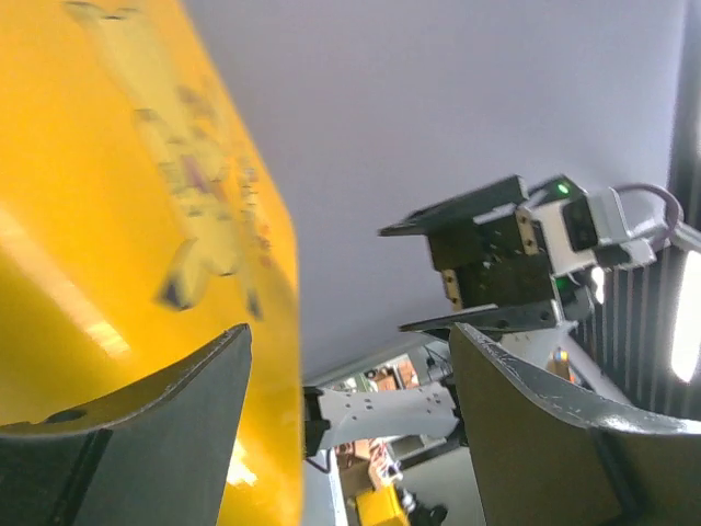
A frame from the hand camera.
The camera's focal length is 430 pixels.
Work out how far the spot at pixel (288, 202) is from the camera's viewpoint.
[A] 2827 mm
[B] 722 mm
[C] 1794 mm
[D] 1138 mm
B
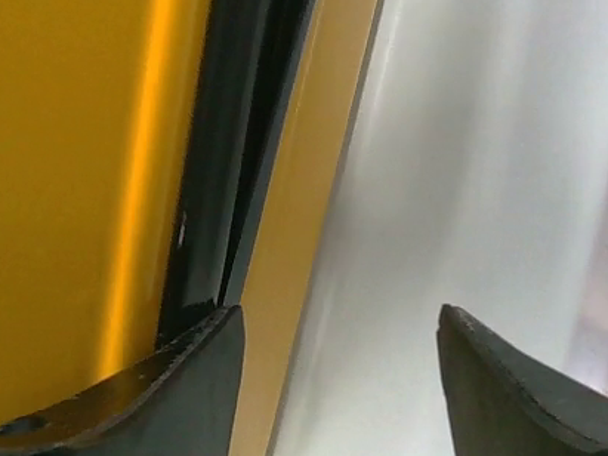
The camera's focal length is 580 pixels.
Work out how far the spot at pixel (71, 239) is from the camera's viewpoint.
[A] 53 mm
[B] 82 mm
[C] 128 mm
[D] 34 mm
C
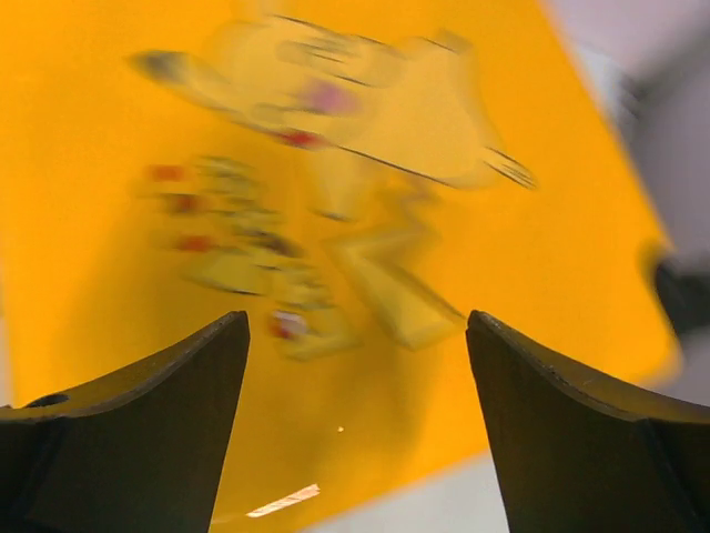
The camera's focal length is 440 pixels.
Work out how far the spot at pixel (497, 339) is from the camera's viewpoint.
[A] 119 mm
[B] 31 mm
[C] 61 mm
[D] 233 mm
A
